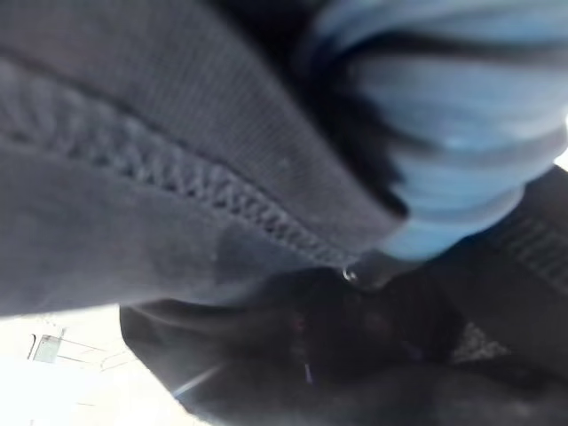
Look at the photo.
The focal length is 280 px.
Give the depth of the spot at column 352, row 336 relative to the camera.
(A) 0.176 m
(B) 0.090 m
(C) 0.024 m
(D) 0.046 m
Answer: B
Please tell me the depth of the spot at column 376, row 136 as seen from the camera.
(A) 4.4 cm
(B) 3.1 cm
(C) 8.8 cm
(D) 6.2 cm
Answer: D
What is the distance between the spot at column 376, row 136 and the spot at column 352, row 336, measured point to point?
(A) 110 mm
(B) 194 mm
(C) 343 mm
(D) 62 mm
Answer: D
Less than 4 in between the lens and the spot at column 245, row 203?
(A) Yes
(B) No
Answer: A
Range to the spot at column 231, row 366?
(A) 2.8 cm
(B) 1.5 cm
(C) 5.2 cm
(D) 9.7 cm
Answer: D
